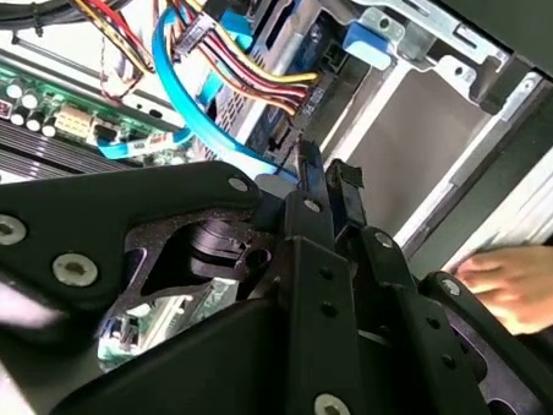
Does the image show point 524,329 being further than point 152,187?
Yes

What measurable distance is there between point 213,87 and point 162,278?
0.169 metres

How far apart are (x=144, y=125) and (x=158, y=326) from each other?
0.617 feet

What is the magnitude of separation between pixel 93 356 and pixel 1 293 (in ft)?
0.052

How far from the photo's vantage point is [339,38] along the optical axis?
6.76 inches

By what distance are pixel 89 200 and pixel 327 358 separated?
0.048 meters

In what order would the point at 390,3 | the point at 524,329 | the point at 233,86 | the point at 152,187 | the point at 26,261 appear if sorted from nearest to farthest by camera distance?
the point at 26,261 → the point at 152,187 → the point at 390,3 → the point at 233,86 → the point at 524,329

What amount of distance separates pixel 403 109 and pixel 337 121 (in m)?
0.102

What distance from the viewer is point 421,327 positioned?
0.089m

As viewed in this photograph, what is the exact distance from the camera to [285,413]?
6.2 cm

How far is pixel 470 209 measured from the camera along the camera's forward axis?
0.652 ft

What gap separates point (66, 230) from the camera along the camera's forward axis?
0.247 feet

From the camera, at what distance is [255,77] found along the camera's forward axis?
0.560ft

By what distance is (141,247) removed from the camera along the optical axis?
9.1 cm

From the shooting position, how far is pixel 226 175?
4.39 inches

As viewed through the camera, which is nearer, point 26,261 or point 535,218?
point 26,261

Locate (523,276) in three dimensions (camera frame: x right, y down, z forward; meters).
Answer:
(0.231, 0.064, 0.444)

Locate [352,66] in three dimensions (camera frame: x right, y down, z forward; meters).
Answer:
(0.028, -0.052, 0.177)

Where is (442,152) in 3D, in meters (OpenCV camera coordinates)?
(0.075, -0.025, 0.216)

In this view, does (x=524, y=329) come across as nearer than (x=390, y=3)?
No

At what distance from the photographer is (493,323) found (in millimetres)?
110

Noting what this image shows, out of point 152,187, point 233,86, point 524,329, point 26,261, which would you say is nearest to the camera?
point 26,261

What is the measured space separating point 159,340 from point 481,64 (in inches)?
14.16
